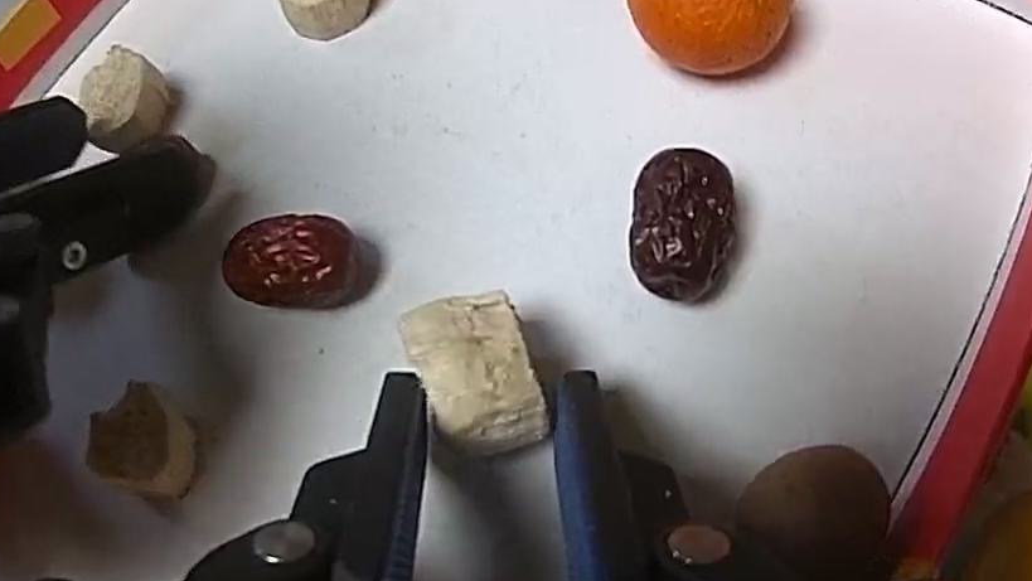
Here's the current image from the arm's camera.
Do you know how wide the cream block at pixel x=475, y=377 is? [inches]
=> 0.7 inches
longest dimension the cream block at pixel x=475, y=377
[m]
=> 0.027 metres
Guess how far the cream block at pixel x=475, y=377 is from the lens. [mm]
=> 120 millimetres
